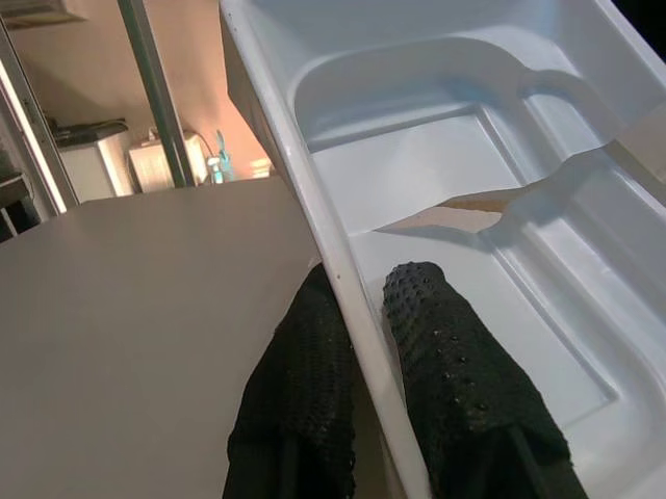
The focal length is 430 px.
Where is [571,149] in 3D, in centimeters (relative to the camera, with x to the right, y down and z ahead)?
(9.1, -3.9, 15.8)

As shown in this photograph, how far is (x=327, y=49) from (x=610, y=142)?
11.0 centimetres

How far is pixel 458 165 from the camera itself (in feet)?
0.501

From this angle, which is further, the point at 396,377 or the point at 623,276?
the point at 623,276

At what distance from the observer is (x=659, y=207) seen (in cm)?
14.2

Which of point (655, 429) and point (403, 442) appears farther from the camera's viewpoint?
point (655, 429)

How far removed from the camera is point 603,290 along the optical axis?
0.477 feet

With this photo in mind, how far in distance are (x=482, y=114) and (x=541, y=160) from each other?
29 millimetres

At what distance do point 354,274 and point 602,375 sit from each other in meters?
0.098

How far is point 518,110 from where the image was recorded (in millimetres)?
159

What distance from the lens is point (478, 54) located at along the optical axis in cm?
15.4

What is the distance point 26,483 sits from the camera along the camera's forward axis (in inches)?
7.04

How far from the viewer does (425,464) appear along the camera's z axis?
63 mm

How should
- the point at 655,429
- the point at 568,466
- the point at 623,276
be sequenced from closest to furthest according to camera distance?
the point at 568,466, the point at 655,429, the point at 623,276

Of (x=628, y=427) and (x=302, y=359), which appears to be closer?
(x=302, y=359)

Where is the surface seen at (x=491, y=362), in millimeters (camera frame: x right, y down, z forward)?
(23, 17, 62)

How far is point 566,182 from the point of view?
157mm

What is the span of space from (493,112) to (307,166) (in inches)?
4.28

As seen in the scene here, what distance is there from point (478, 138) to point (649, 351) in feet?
0.302

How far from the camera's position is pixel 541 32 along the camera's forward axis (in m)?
0.159

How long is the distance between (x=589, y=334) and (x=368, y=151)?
96mm

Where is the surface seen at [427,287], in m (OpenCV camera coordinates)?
(0.016, 0.007, 0.075)

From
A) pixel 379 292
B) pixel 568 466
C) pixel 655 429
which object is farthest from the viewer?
pixel 655 429
